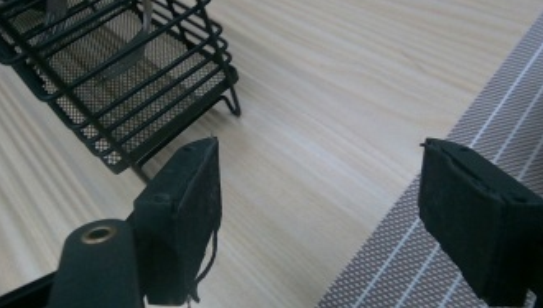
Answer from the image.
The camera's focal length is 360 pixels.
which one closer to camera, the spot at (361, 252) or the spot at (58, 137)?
spot at (361, 252)
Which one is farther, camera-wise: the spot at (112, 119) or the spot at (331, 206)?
spot at (112, 119)
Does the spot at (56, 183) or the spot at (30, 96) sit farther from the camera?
spot at (30, 96)
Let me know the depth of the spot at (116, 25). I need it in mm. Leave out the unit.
289
